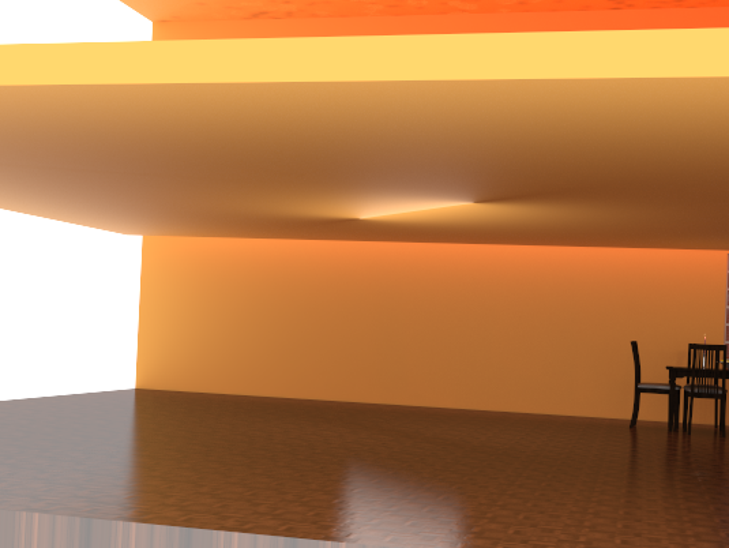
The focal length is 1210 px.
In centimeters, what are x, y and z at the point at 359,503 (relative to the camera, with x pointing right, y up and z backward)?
(-2, -104, -546)

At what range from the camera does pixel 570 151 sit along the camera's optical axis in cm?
606

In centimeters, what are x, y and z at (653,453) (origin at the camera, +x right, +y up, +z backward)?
(207, -129, -875)

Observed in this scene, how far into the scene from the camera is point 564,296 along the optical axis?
12627mm

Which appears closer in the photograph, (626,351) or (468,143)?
(468,143)

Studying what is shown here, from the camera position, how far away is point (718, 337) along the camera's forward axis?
12275 mm

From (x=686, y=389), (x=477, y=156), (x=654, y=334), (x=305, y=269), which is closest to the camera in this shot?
(x=477, y=156)

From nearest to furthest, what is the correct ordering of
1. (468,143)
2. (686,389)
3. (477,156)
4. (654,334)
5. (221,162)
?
(468,143) < (477,156) < (221,162) < (686,389) < (654,334)

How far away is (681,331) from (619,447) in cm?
361

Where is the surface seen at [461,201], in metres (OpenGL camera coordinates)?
(0.67, 0.51, -8.47)

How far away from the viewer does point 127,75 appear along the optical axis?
4737 millimetres

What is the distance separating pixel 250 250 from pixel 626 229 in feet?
15.6

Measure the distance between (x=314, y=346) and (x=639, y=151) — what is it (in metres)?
7.59

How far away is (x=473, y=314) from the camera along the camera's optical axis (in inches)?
505

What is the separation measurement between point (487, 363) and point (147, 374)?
385cm

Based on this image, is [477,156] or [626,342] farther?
[626,342]

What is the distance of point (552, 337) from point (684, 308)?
1.34 meters

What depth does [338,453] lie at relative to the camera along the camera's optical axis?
25.0 feet

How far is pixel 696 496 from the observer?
20.9ft

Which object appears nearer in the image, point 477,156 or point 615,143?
point 615,143

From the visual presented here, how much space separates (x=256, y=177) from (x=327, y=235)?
14.7ft

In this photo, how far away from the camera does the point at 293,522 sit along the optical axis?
4.83m

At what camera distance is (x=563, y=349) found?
41.3 feet
